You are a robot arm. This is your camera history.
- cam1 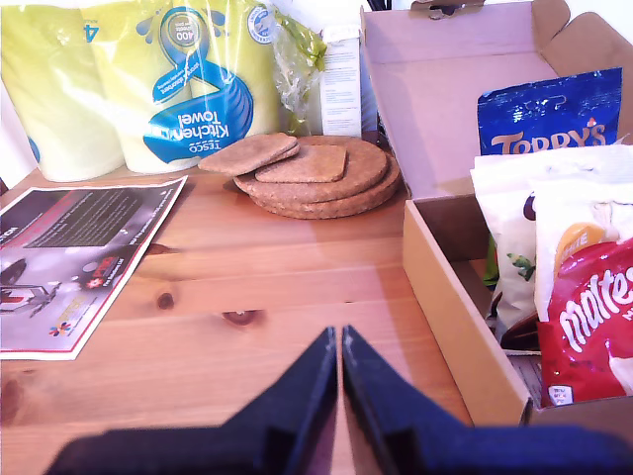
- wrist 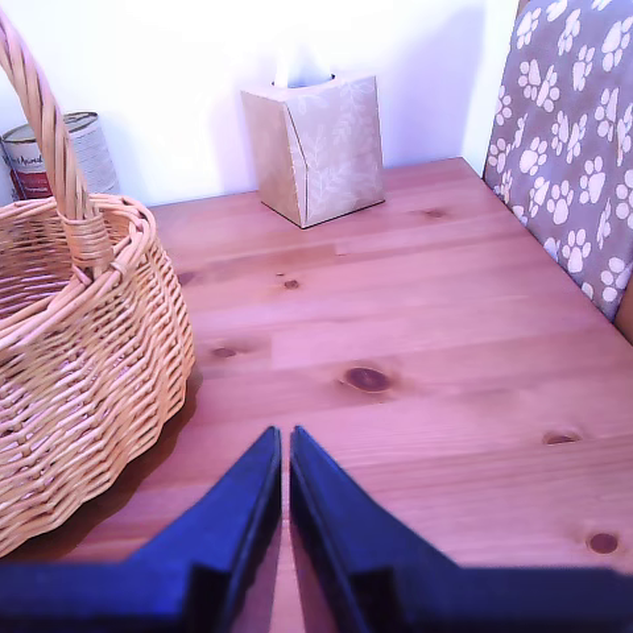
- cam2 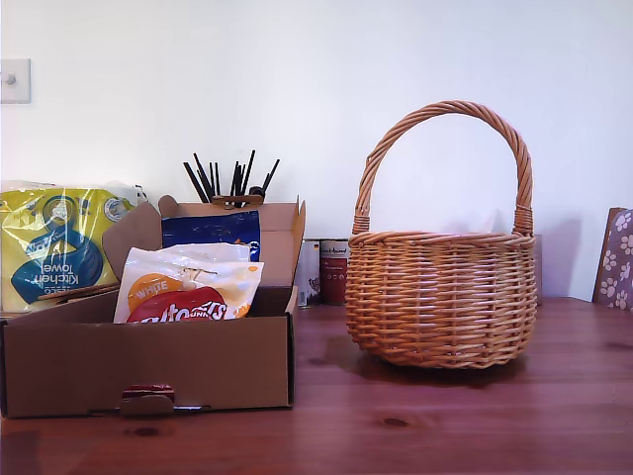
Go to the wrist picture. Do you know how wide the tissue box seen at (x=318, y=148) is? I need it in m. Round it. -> 0.14
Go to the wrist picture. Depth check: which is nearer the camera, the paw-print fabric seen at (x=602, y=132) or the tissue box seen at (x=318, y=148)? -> paw-print fabric
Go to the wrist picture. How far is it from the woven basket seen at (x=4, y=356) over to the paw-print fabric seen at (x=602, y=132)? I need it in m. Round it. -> 0.39
